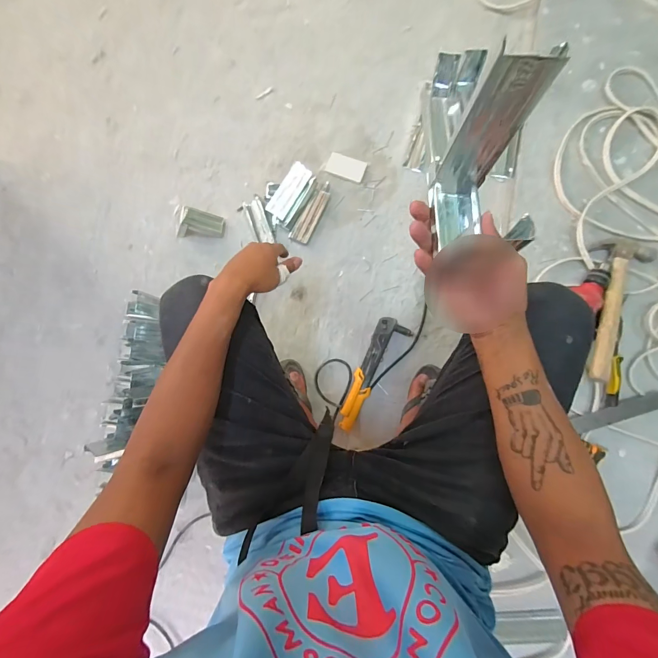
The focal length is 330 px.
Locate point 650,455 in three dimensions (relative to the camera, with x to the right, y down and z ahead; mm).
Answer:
(649, 256, 668)

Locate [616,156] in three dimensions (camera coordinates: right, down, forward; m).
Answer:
(0.629, -0.378, 0.722)

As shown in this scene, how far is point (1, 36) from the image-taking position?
94.9 centimetres

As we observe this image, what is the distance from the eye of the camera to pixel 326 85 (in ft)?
2.70

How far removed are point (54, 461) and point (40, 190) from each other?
68.1 cm

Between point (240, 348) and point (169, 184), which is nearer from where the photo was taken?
point (240, 348)

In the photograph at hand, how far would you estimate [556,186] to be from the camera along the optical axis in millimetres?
734

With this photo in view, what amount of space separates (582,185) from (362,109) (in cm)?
53.1

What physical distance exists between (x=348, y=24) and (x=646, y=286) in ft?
3.10

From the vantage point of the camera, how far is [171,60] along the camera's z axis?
2.839 feet

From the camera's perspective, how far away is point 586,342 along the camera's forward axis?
38.9 cm

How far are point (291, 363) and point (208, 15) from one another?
0.95 meters

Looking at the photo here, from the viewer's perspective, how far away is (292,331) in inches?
31.75

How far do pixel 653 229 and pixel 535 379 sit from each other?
0.64m

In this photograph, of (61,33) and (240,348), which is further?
(61,33)

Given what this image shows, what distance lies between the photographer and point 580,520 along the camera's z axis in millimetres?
315

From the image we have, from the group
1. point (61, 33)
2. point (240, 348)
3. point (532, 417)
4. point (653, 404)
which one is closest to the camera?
point (532, 417)

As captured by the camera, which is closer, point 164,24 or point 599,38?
point 599,38

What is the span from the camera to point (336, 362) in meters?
0.80

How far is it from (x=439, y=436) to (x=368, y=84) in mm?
818

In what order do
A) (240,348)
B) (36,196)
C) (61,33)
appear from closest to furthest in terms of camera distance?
(240,348), (36,196), (61,33)

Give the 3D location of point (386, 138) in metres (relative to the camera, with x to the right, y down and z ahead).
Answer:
(0.142, -0.473, 0.822)

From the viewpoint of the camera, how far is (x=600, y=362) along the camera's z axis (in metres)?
0.63
